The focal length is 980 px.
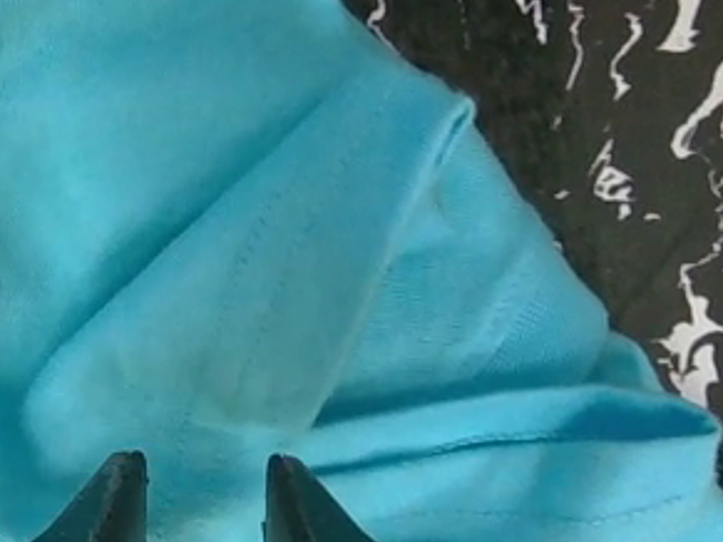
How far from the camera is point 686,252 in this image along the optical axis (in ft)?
0.619

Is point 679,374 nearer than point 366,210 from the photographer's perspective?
No

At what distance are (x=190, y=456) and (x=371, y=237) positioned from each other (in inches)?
1.80

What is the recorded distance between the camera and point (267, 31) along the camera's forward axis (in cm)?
14.5

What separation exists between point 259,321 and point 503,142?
5.6 centimetres

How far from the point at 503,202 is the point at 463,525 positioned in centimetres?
5.7

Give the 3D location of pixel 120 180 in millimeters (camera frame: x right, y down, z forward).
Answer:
(-36, -14, 145)

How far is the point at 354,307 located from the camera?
0.496ft

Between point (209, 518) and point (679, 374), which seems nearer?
point (209, 518)

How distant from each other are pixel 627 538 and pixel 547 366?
0.102ft

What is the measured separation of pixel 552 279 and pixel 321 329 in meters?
0.040

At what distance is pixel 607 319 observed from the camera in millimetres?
171

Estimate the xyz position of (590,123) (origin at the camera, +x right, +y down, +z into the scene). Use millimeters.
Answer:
(39, -25, 178)

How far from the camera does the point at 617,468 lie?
0.529ft

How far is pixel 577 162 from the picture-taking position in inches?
7.08

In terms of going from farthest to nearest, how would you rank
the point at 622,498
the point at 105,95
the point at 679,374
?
1. the point at 679,374
2. the point at 622,498
3. the point at 105,95

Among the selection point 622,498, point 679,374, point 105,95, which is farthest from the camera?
point 679,374

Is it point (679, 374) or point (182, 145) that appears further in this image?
point (679, 374)

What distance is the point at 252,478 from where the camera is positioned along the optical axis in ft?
0.524

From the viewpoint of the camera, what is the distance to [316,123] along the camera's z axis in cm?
14.8

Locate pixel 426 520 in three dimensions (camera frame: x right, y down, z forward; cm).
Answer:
(1.1, 4.4, 17.2)

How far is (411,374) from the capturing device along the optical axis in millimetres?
162

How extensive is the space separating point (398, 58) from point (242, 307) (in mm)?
45
